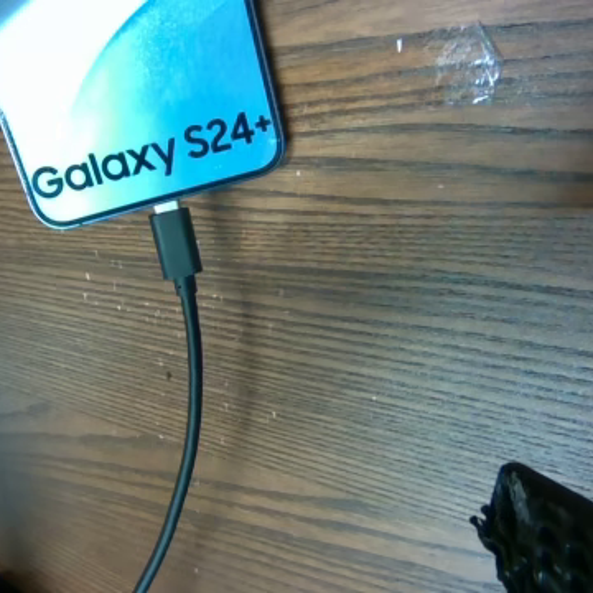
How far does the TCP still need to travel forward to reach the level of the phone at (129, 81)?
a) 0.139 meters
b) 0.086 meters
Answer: b
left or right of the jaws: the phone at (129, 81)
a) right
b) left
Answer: b
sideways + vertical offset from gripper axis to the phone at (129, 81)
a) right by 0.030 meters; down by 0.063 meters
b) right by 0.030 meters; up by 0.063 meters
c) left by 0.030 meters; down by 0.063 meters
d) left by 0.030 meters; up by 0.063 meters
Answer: d
